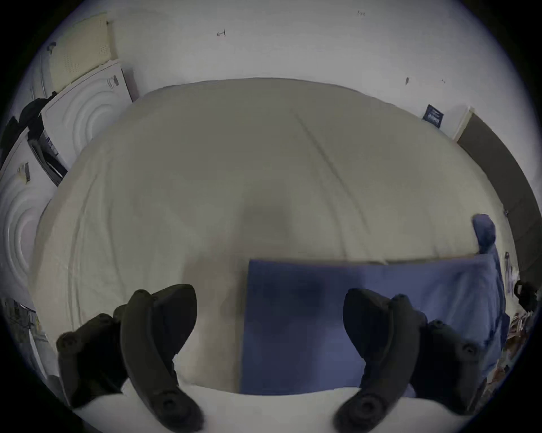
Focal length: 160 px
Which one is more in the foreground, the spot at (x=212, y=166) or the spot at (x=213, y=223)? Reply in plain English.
That would be the spot at (x=213, y=223).

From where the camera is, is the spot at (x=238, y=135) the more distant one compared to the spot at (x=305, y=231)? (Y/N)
Y

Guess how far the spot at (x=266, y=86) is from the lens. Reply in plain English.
Estimated at 44 cm.

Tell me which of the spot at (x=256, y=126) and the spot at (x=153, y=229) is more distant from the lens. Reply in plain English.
The spot at (x=256, y=126) is farther.

